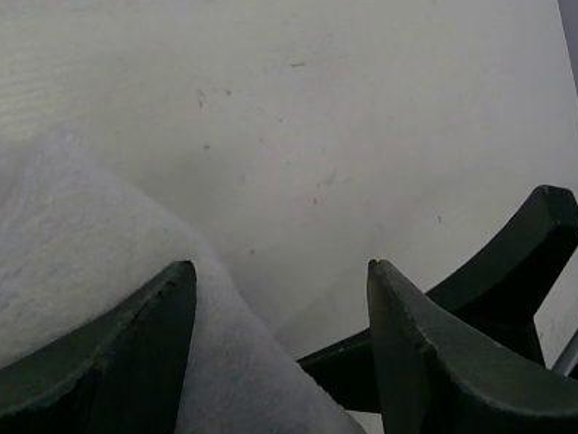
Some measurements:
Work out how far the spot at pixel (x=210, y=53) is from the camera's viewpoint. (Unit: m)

About 0.235 metres.

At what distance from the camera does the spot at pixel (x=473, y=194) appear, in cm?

38.5 centimetres from the camera.

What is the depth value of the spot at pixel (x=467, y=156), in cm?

Roughly 38.4 centimetres from the viewpoint.

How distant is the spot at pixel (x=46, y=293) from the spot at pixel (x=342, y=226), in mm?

Estimated: 160 millimetres.

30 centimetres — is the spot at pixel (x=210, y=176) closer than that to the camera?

yep

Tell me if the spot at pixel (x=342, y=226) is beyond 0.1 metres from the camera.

yep

